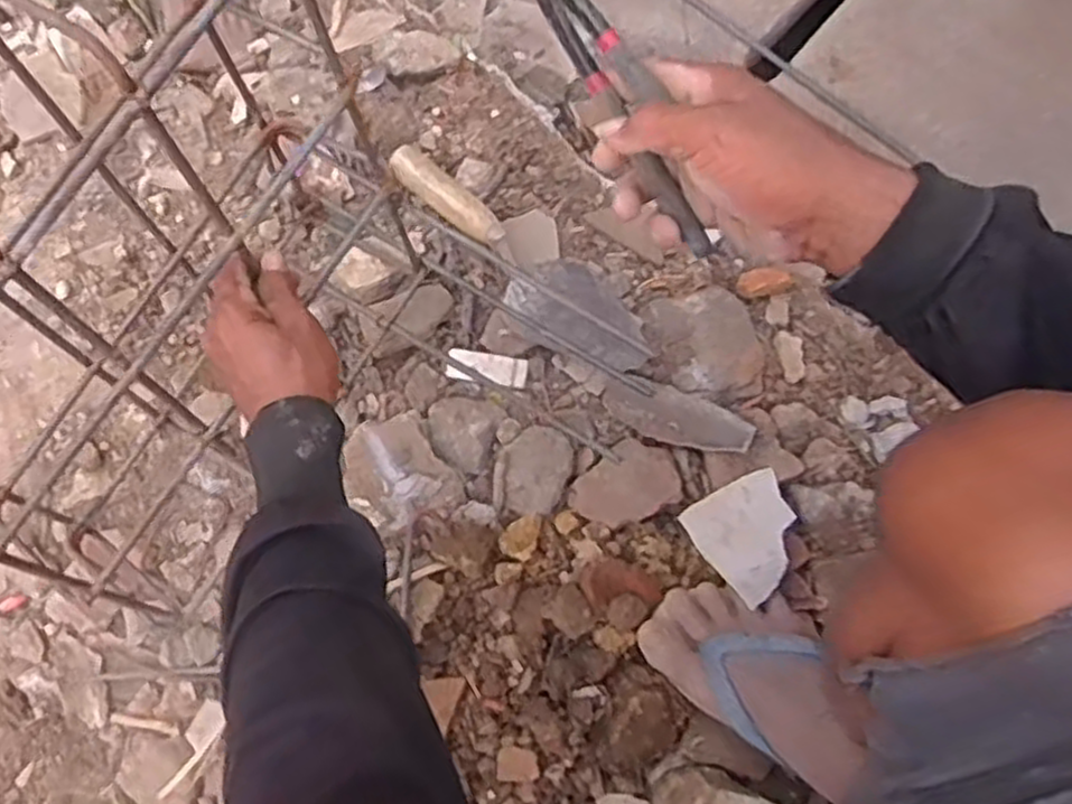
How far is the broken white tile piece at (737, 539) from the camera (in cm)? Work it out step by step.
Edges: (707, 495), (772, 595)
True span ≈ 10.1 cm
Span in the image = sqrt((772 - 707)^2 + (595 - 495)^2) = 119 px
Focal length ≈ 840 px
Depth = focal length * true span / span in the image = 840 * 10.1 / 119 = 71.3 cm
